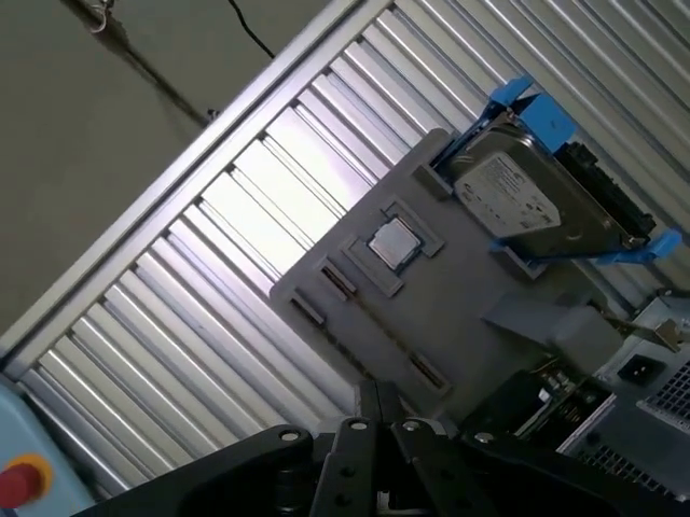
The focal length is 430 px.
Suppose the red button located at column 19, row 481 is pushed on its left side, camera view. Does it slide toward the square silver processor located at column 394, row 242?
yes
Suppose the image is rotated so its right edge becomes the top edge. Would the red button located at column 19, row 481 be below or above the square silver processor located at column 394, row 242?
below
